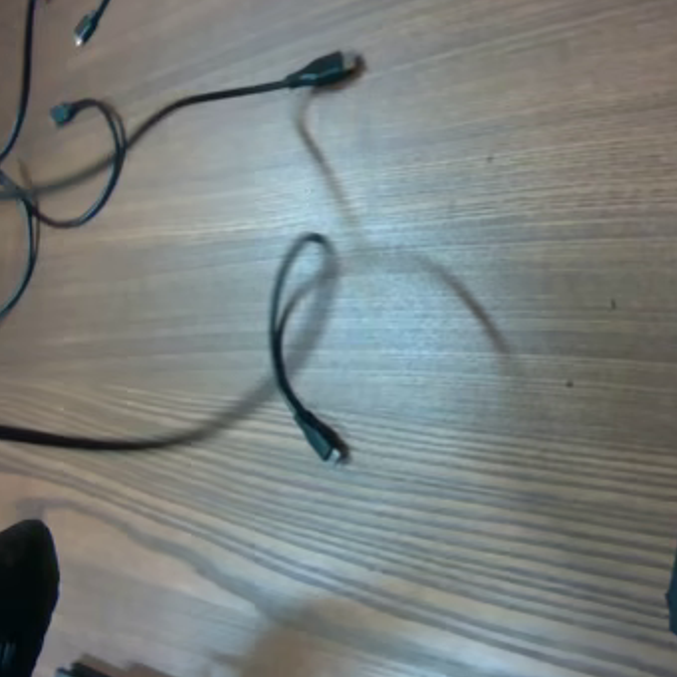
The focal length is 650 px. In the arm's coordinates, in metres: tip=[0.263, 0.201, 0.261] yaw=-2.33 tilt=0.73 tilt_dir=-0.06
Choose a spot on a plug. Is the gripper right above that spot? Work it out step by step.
Plug: at (331, 68)
Spot straight below the gripper: (644, 442)
Error right in the image ≈ -0.194 m
Error up in the image ≈ 0.247 m
Image right, in the arm's axes = (cos(yaw), sin(yaw)) = (cos(-2.33), sin(-2.33)) = (-0.688, -0.725)
Image up, in the arm's axes = (-sin(yaw), cos(yaw)) = (0.725, -0.688)
Move = error right × image right + error up × image up = -0.194 × (-0.688, -0.725) + 0.247 × (0.725, -0.688) = (0.313, -0.029) m
Target = tip + move = (0.263, 0.201) + (0.313, -0.029) = (0.576, 0.172) m
Length of the move = √(0.313² + (-0.029)²) = 0.314 m
Lined up (within 0.02 m)? 0.314 ≥ 0.02, so no
